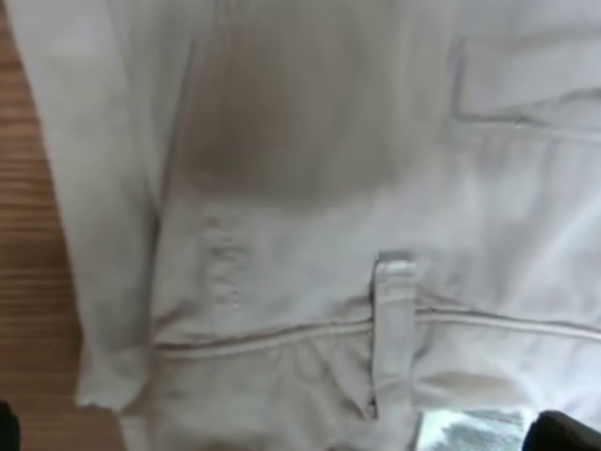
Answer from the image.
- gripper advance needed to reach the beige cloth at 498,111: 9.0cm.
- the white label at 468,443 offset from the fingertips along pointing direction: 5.4cm.
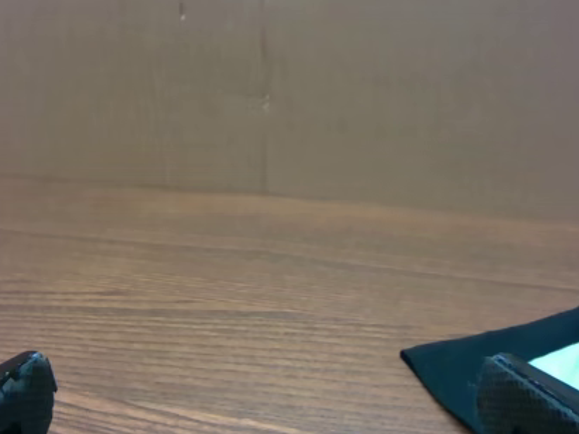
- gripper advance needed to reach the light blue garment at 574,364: 18.5cm.
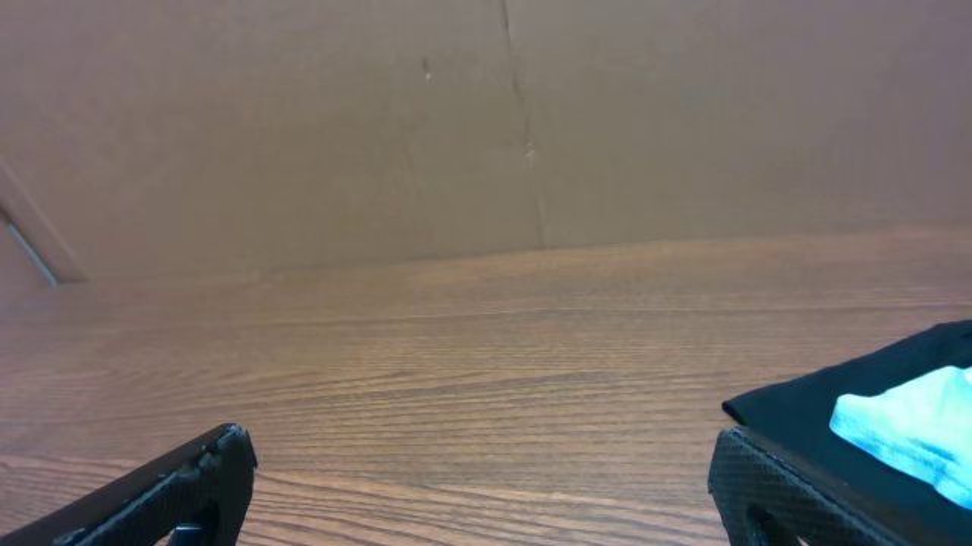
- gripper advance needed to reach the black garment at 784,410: 18.5cm.
